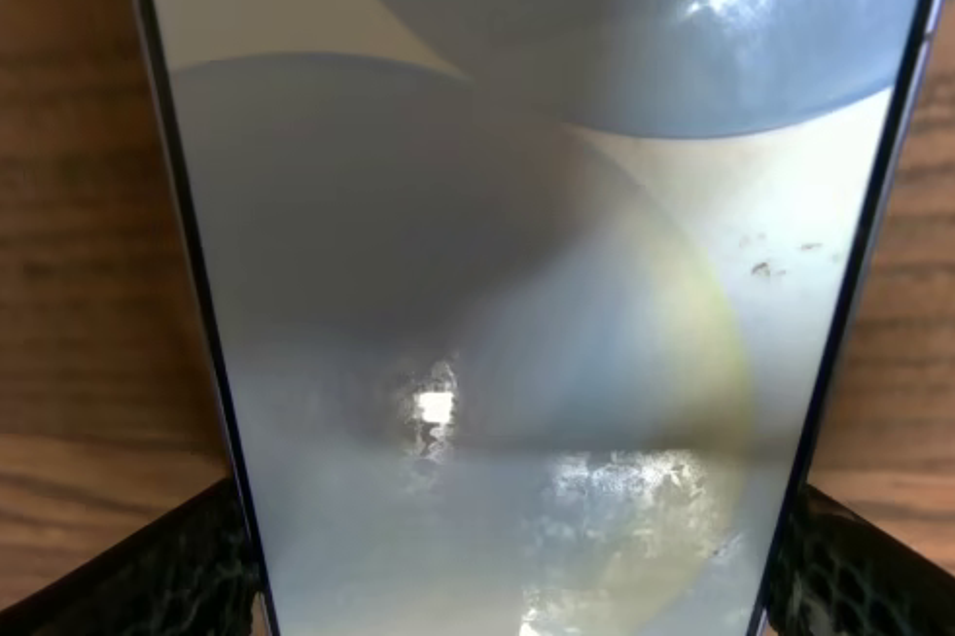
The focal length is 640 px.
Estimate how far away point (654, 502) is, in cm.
8.2
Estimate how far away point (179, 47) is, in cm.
6.1
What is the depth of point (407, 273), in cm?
7.0
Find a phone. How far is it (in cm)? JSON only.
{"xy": [531, 141], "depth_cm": 6.4}
